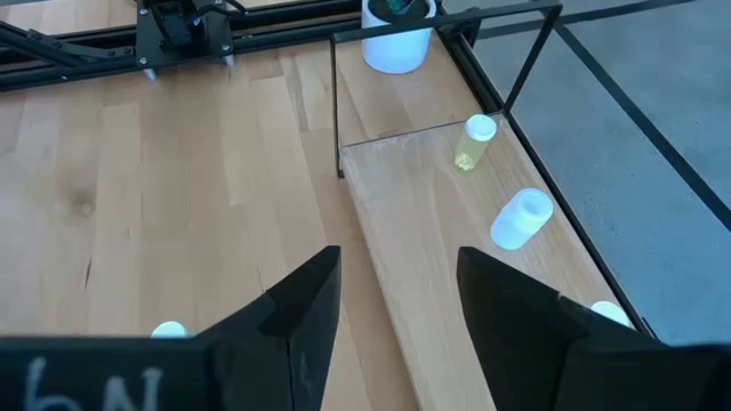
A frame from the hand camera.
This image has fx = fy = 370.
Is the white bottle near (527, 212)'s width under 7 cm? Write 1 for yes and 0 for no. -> 1
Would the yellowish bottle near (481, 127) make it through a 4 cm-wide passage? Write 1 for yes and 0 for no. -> 1
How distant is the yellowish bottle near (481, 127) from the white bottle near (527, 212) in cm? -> Straight line: 9.1 cm.
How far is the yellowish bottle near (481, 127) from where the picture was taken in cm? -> It's 33.7 cm away.
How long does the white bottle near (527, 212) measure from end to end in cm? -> It comes to about 6.3 cm.
